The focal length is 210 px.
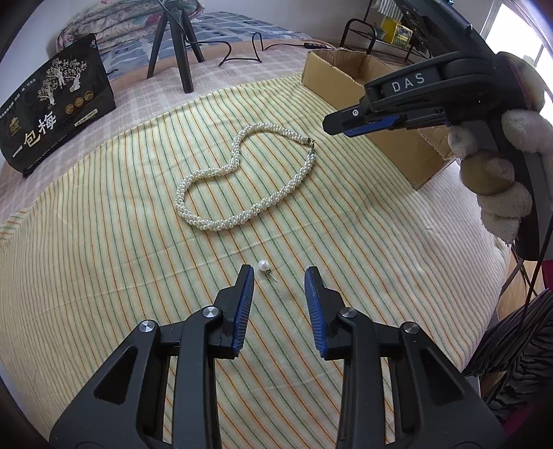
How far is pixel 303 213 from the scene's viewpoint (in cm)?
18.5

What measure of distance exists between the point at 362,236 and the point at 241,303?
0.136m

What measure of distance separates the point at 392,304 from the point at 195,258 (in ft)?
0.558

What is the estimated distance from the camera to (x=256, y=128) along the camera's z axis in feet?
0.753

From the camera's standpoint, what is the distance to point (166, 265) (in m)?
0.148

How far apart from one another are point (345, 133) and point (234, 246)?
0.468 ft

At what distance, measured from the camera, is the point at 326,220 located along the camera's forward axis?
0.185 m

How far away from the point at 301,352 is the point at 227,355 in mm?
91

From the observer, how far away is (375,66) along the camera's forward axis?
30.5 cm

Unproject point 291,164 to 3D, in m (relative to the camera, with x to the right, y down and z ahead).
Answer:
(0.014, -0.053, 0.209)

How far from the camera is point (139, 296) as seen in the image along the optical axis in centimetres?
13.2

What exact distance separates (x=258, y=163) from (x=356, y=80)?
30.6 centimetres

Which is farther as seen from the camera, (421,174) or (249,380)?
(421,174)

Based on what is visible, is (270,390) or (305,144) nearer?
(270,390)

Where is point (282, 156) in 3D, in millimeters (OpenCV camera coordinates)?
(6, -63, 213)

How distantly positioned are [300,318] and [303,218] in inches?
3.32

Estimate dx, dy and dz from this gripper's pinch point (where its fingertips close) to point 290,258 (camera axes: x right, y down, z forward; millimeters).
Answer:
(10, -3, 35)

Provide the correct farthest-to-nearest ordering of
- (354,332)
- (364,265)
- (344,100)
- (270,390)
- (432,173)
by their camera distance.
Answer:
(344,100) > (432,173) > (364,265) > (270,390) > (354,332)

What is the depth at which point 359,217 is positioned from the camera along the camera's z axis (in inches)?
7.56

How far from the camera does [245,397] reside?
11.1 centimetres

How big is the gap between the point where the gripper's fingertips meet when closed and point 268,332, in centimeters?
4.9

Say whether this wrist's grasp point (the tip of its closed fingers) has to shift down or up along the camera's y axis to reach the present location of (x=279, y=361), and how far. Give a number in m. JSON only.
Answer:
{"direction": "down", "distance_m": 0.068}

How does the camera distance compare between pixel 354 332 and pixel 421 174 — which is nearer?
pixel 354 332

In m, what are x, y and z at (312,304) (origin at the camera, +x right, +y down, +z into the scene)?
(0.016, 0.040, 0.091)

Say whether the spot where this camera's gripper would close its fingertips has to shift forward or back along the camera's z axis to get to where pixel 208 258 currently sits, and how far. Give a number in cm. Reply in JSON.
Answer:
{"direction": "forward", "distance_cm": 2.6}

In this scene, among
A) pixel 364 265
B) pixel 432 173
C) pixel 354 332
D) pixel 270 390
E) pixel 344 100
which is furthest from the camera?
pixel 344 100

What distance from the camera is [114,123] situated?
0.218m
